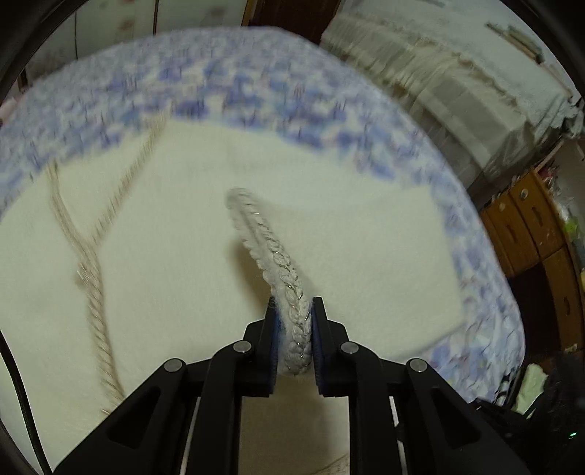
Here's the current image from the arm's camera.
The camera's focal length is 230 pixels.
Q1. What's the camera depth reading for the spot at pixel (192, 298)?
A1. 162 millimetres

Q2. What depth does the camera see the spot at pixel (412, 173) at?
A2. 326 millimetres

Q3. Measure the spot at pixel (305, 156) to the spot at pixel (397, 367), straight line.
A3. 253 millimetres

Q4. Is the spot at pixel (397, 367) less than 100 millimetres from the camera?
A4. yes

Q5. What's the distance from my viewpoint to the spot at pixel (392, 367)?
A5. 66 millimetres

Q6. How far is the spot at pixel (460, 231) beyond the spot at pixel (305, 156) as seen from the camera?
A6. 41 millimetres

